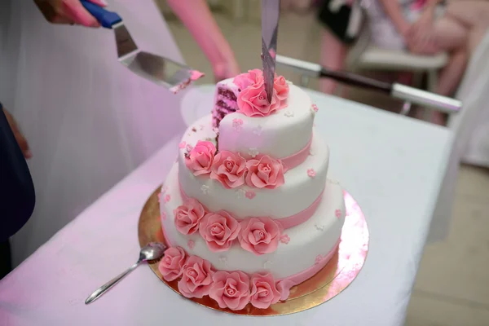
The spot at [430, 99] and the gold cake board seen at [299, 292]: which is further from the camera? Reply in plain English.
Of the spot at [430, 99] and the gold cake board seen at [299, 292], the one sitting further away is the spot at [430, 99].

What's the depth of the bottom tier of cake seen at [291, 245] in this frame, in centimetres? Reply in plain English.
Seen from the camera, the bottom tier of cake seen at [291, 245] lies at a depth of 90.8 cm.

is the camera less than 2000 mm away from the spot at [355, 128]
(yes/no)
Yes

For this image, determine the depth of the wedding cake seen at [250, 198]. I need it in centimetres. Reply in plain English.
From the lens, the wedding cake seen at [250, 198] is about 87.5 cm away.

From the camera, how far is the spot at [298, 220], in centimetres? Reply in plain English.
The spot at [298, 220] is at a depth of 92.3 cm.

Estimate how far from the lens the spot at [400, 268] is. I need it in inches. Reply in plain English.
The distance from the camera to the spot at [400, 268] is 39.0 in.

